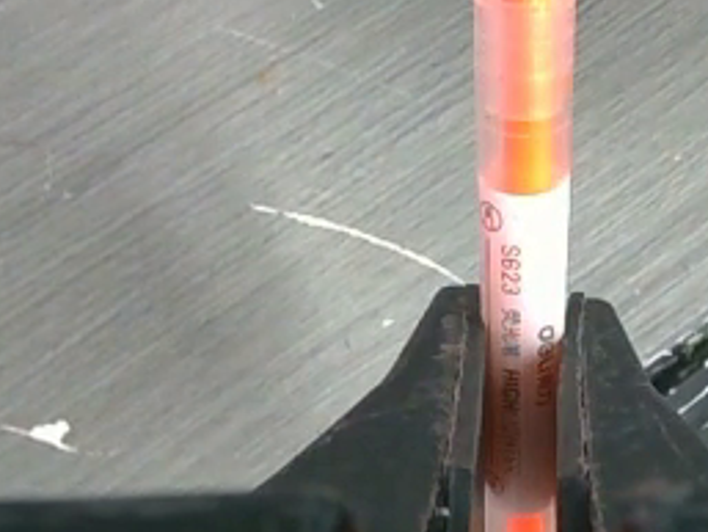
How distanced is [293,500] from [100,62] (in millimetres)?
350

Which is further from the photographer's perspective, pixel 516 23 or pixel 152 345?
pixel 152 345

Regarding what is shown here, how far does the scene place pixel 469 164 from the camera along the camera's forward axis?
38.5cm

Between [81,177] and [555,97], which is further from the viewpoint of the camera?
[81,177]

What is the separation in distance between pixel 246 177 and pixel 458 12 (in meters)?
0.095

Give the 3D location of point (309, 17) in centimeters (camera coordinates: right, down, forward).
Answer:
(-1.5, -8.6, 37.8)

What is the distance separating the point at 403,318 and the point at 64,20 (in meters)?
0.150

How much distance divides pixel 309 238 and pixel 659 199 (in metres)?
0.130

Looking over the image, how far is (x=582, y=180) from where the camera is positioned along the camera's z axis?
39.0cm

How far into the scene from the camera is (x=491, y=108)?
0.355 feet

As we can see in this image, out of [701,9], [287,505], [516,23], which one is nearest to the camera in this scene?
[287,505]

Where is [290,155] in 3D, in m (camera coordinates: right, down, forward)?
(-0.021, -0.038, 0.378)

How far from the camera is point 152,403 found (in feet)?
1.223

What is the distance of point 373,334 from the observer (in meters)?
0.381

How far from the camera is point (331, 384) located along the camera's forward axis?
38.0cm

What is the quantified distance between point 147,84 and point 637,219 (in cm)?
18.0

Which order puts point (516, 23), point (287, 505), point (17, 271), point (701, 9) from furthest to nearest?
point (701, 9), point (17, 271), point (516, 23), point (287, 505)

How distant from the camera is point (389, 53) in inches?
15.01

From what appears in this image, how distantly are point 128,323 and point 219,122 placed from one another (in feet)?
0.238

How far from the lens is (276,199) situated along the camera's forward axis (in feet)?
1.237

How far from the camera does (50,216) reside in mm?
369

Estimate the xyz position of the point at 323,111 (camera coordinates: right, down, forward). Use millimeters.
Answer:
(-10, -54, 379)

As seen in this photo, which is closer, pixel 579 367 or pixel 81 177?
pixel 579 367
